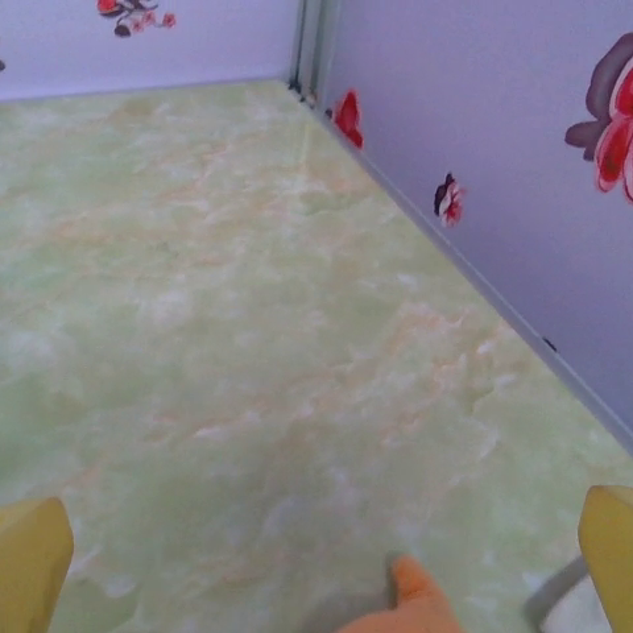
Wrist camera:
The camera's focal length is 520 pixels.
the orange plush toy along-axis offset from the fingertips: 0.06 m
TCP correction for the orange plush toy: 0.04 m to the right / 0.11 m down
